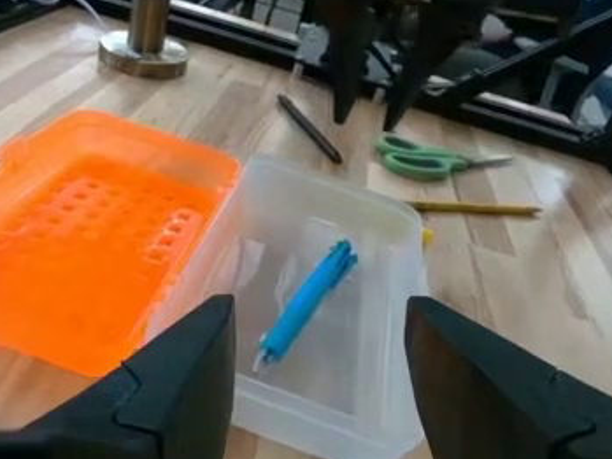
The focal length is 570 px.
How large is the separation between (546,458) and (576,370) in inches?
13.87

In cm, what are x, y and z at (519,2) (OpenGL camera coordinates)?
(10.6, 11.4, -28.7)

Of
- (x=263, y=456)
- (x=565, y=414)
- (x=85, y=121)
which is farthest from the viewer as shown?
(x=85, y=121)

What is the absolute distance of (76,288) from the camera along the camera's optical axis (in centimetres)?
30.8

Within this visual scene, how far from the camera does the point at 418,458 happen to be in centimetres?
28.2

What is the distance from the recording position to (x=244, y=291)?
34.9cm

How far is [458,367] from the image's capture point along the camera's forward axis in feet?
0.273

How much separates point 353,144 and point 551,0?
31.6 centimetres

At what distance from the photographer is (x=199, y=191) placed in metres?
0.424

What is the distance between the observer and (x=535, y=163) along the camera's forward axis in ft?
2.256

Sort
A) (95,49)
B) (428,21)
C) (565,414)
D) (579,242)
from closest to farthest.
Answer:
(565,414) < (428,21) < (579,242) < (95,49)

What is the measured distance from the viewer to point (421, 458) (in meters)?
0.283

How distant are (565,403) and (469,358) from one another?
0.050 ft

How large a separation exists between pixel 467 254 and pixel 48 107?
0.375 metres

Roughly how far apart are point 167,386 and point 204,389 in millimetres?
11

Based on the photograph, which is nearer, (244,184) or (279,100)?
(244,184)

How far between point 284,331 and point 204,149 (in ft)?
0.600

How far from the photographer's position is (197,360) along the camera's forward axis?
7.7 centimetres

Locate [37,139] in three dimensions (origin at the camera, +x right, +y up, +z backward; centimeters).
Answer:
(-18.6, 6.2, -38.2)

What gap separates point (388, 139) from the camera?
615mm

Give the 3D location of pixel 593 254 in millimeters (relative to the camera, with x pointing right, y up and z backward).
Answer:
(258, -23, -522)

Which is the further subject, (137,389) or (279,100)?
(279,100)

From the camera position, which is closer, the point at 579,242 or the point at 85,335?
the point at 85,335
